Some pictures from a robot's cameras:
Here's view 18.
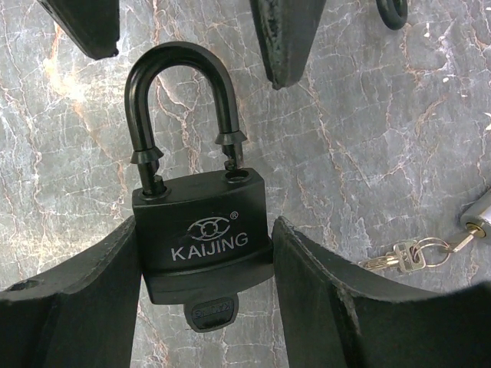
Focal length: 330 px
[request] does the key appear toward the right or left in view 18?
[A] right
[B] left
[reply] [A] right
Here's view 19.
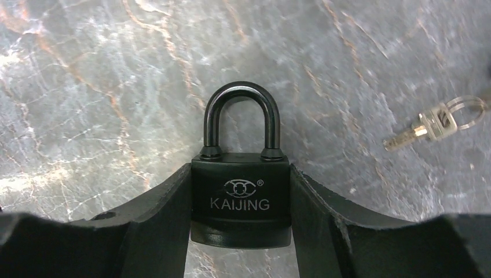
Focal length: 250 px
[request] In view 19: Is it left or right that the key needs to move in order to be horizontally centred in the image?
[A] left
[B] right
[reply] [A] left
